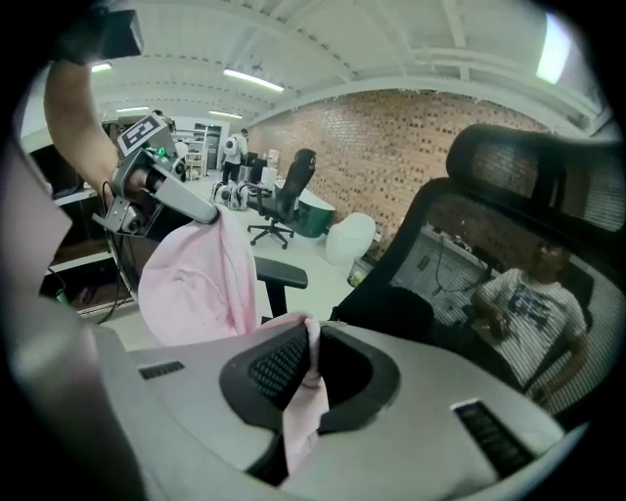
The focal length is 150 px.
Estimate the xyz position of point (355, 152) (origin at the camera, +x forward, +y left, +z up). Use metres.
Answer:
(1.836, -0.590, 1.330)

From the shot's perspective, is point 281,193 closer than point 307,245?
Yes

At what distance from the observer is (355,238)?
1.567m

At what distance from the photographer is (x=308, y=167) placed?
1423 millimetres

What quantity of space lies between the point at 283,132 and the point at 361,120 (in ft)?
6.789

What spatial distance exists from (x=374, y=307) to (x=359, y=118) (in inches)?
95.55

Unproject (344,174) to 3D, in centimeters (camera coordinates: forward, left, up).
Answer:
(203.6, -45.9, 106.1)

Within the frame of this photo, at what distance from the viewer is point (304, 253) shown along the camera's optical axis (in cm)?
178.0

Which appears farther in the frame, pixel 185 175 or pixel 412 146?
pixel 185 175

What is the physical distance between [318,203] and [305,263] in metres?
1.051

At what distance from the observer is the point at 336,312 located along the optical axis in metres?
0.388

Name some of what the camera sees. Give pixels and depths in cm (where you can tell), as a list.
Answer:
- striped shirt (528, 304)
- standing person (233, 150): 283.9 cm

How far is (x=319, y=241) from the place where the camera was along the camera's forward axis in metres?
2.163

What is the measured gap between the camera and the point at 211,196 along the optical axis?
7.799ft

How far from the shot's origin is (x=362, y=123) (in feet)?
5.419

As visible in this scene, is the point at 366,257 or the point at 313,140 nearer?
the point at 366,257

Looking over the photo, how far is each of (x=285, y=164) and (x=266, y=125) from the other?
1762 millimetres

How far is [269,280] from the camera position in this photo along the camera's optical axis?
388 millimetres
